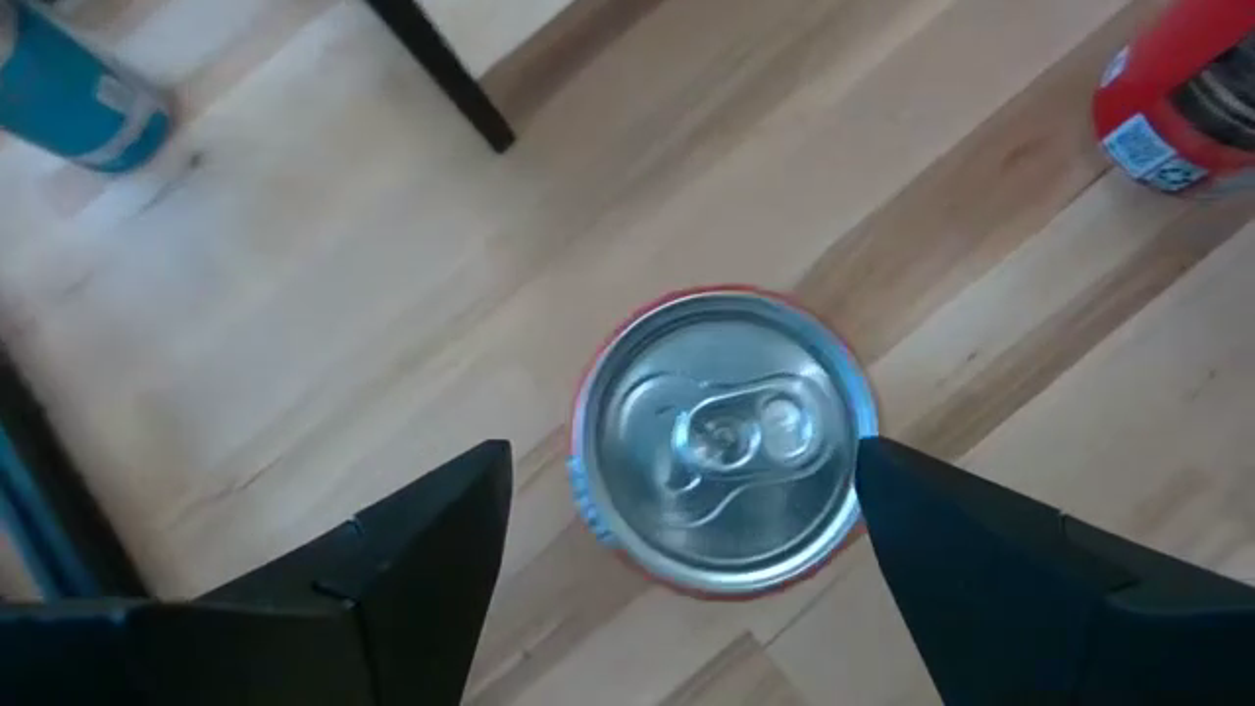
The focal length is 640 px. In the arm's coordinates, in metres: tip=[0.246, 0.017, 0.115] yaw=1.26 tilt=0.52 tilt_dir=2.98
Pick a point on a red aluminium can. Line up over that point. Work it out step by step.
Red aluminium can: pixel (1173, 97)
Spot straight below the gripper: (692, 467)
Gap right in the image ≈ 0.150 m
Gap up in the image ≈ 0.110 m
Image right, in the arm's axes = (cos(yaw), sin(yaw)) = (cos(1.26), sin(1.26)) = (0.306, 0.952)
Image up, in the arm's axes = (-sin(yaw), cos(yaw)) = (-0.952, 0.306)
Move = gap right · image right + gap up · image up = 0.150 · (0.306, 0.952) + 0.110 · (-0.952, 0.306) = (-0.059, 0.176) m
Target = tip + move = (0.246, 0.017) + (-0.059, 0.176) = (0.187, 0.193) m
Distance to move = √((-0.059)² + 0.176²) = 0.186 m
Lined up already (within 0.02 m)? 0.186 ≥ 0.02, so no
